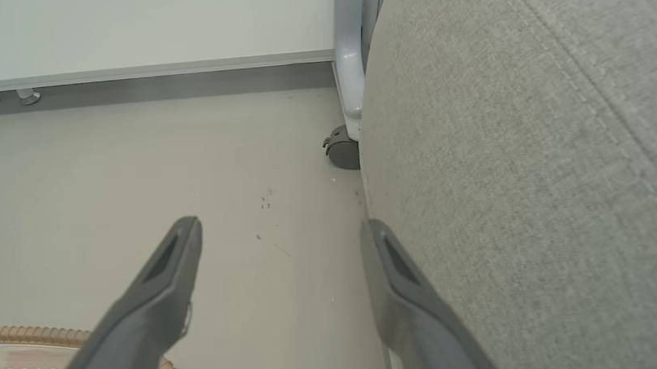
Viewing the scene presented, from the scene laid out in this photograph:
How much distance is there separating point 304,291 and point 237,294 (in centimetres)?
7.6

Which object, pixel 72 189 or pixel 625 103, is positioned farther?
pixel 72 189

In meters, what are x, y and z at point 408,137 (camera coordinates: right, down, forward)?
(0.046, -0.027, 0.246)

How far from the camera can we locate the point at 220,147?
602mm

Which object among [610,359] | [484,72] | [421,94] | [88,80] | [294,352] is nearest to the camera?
[610,359]

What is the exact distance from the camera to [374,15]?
0.613 metres

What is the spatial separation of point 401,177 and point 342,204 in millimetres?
279

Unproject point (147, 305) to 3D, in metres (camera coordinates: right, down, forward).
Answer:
(-0.036, 0.025, 0.075)

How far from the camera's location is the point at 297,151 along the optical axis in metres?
0.594

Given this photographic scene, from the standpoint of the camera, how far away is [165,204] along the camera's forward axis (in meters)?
0.525

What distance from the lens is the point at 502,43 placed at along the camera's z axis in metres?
0.188

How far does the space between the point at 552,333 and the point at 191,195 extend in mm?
485

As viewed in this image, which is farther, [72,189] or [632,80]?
[72,189]

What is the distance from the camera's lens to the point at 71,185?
0.549 meters

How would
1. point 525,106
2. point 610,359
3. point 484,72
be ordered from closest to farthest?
1. point 610,359
2. point 525,106
3. point 484,72

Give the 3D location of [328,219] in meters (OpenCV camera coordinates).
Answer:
(-0.002, 0.045, 0.513)

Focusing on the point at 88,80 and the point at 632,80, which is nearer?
the point at 632,80

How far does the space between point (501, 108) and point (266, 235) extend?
0.364 m

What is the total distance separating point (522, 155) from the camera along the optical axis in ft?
0.514

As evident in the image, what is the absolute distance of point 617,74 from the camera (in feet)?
0.478

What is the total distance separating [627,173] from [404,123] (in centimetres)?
13.7

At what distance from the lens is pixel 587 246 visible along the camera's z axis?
127 mm
